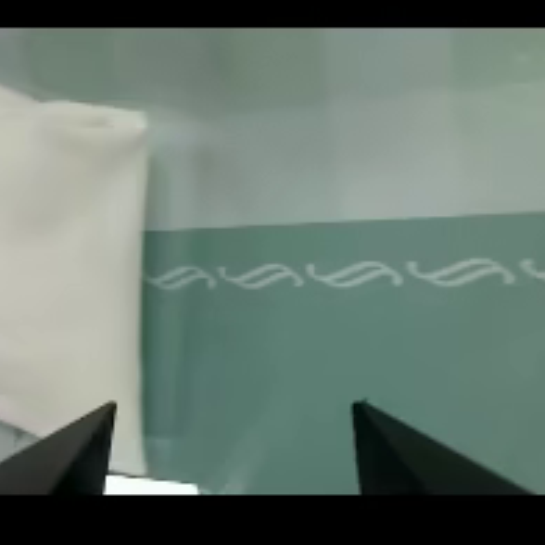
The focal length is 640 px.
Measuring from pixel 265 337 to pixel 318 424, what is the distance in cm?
3.9

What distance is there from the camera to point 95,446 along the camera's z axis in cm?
16.8

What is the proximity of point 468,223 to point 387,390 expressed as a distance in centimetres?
6.6

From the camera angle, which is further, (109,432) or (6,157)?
(6,157)

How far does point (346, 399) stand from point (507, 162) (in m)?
0.10

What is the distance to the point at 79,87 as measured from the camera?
243 mm

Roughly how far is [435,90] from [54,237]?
158 mm

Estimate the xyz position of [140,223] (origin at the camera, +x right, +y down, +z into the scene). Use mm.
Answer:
(-52, -19, 249)

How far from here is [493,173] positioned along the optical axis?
21.0 cm

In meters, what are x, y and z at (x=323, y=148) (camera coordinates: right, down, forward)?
(0.018, -0.043, 0.224)

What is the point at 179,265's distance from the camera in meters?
0.25

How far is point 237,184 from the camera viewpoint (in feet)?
0.77

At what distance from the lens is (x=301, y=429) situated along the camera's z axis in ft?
0.81

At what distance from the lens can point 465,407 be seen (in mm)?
226

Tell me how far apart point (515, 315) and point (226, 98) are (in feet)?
0.41

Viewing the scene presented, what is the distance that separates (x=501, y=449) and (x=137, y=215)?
0.16m

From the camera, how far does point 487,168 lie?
0.690 feet

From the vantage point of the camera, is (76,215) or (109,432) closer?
(109,432)

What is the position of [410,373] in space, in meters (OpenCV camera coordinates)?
(0.049, 0.036, 0.230)

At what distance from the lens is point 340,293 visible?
23.2 centimetres
